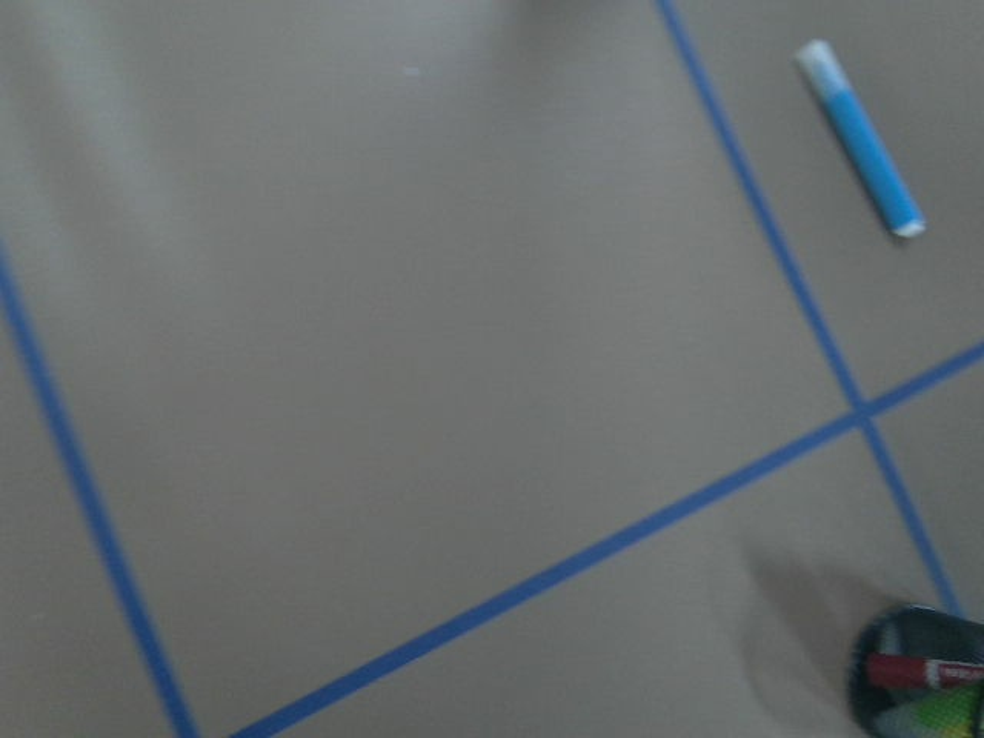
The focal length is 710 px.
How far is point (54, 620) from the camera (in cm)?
35.1
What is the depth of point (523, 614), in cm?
37.9
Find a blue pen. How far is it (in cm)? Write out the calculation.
Pixel: (821, 68)
Endpoints: (808, 43), (913, 236)
Apparent size = sqrt((913 - 808)^2 + (236 - 43)^2) = 220 px
Physical size ≈ 13.4 cm
Depth = focal length * physical size / apparent size = 710 * 13.4 / 220 = 43.2 cm
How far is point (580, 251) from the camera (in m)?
0.405
